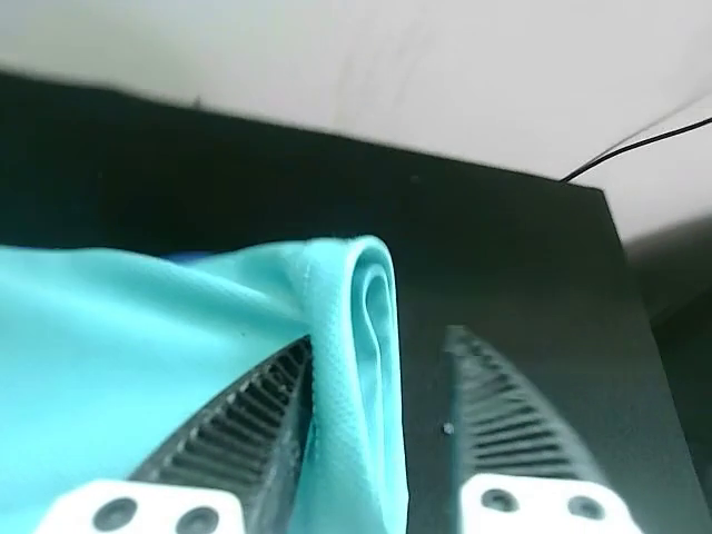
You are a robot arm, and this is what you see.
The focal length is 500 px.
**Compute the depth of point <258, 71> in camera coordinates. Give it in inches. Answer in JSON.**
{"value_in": 11.8}

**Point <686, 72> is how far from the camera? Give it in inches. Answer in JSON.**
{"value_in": 12.9}

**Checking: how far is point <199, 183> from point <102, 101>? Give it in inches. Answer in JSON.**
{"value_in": 2.9}

